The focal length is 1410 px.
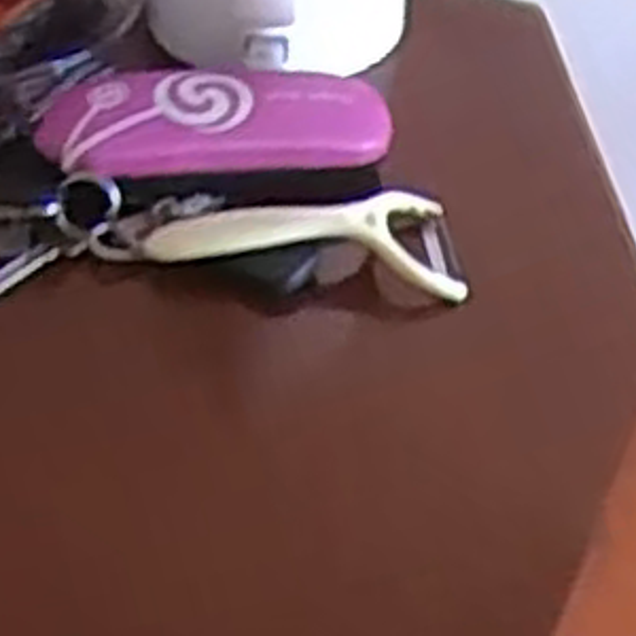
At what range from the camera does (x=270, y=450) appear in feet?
3.79

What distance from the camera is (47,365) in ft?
3.30

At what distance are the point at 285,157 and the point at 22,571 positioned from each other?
0.66m

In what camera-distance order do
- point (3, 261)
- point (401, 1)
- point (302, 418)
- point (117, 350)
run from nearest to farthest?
point (3, 261)
point (401, 1)
point (117, 350)
point (302, 418)

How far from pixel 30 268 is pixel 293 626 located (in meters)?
0.81

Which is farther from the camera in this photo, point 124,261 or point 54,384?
point 54,384

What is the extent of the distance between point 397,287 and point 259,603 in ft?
2.42

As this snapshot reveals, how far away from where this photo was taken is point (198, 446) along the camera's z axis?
1.13 meters

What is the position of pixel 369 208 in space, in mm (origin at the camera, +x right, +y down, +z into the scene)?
(22, -48, 617)

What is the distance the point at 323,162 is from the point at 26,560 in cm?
64.5

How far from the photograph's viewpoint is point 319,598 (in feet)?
4.29

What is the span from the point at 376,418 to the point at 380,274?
0.56 m

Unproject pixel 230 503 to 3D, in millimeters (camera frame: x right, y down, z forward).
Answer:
(-74, 156, 1190)

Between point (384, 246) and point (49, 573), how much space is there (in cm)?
68.8

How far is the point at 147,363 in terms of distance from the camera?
104.2cm

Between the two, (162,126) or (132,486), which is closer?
(162,126)

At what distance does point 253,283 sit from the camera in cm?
60.9

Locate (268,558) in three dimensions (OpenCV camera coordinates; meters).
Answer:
(-0.044, 0.212, 1.248)

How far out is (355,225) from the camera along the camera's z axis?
615mm

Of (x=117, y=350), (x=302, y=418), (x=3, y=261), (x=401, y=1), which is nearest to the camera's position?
(x=3, y=261)

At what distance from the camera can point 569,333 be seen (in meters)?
1.08

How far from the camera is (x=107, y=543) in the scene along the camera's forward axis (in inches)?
46.60
